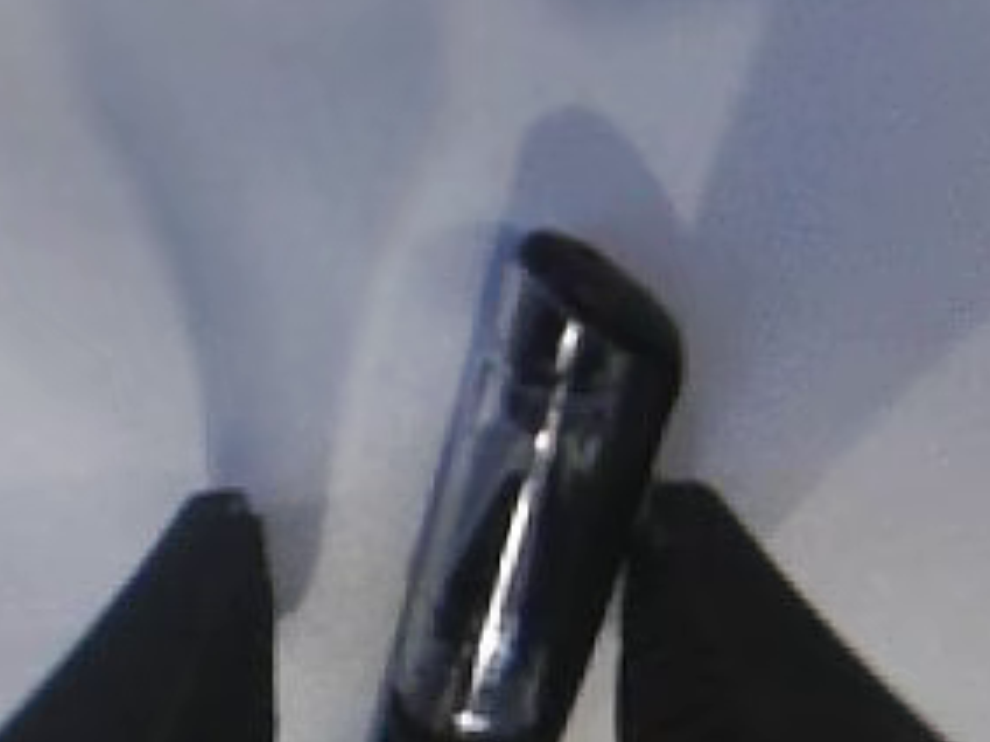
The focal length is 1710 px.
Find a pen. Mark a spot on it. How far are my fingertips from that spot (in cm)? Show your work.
Where the fingertips would meet: at (433, 539), depth ≈ 12.1 cm
Pen: at (578, 358), depth ≈ 10.7 cm
Ahead = object depth - fingertip depth = 10.7 - 12.1 = -1.4 cm
Right of the fingertips ≈ 0.9 cm
Down from the fingertips ≈ -1.4 cm
Total distance = √(ahead² + right² + down²) = √((-1.4)² + 0.9² + (-1.4)²) = 2.2 cm
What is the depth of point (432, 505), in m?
0.12
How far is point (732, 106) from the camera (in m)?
0.11
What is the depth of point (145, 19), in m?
0.11
